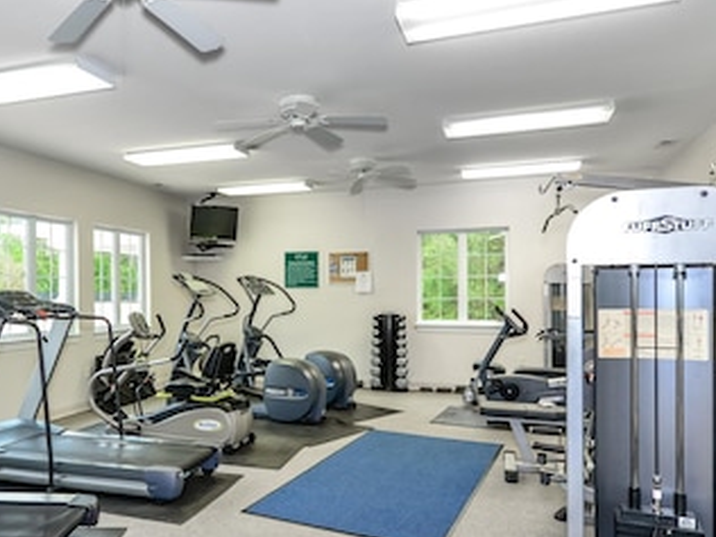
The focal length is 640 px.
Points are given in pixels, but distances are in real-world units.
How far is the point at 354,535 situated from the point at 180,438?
186 cm

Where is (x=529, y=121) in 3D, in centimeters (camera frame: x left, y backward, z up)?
(-125, -549, 112)

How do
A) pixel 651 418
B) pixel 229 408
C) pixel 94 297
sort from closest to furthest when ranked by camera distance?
1. pixel 651 418
2. pixel 229 408
3. pixel 94 297

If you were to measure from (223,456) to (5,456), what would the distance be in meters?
1.72

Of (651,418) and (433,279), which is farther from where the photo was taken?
(433,279)

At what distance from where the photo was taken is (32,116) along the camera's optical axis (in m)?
4.62

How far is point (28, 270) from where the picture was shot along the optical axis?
5.75 meters

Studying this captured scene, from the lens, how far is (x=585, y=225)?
2351 millimetres

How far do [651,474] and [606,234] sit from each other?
86 centimetres

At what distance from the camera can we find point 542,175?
8.17 metres

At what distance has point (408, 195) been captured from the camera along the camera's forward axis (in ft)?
28.3

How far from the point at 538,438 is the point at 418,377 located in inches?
95.5

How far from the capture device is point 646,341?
249cm

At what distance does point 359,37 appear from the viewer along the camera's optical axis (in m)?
3.63

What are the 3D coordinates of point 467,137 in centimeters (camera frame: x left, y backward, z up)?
(-87, -597, 111)

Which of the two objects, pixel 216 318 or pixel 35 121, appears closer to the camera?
pixel 35 121

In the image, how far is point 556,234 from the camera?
8278 mm

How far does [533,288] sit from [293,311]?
2.97 metres

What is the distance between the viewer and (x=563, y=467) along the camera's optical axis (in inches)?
186

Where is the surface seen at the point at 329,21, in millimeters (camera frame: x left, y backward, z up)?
(175, -3390, 1239)

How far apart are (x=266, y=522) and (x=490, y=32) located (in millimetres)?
2928

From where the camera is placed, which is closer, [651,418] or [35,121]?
[651,418]

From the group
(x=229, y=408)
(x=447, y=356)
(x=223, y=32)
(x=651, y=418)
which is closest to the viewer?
(x=651, y=418)
